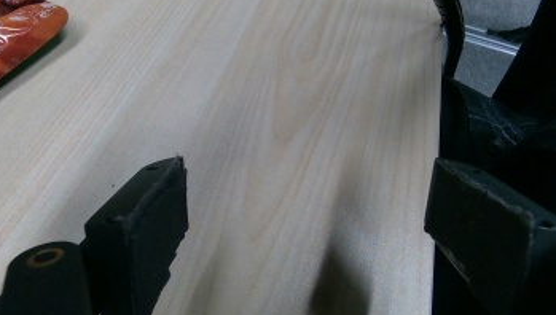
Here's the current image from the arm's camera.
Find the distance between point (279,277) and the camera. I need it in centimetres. 11.9
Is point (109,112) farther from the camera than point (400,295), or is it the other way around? point (109,112)
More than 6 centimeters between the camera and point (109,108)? Yes
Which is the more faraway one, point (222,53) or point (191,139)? point (222,53)
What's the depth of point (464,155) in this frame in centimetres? 22.5
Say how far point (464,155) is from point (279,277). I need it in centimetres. 16.7
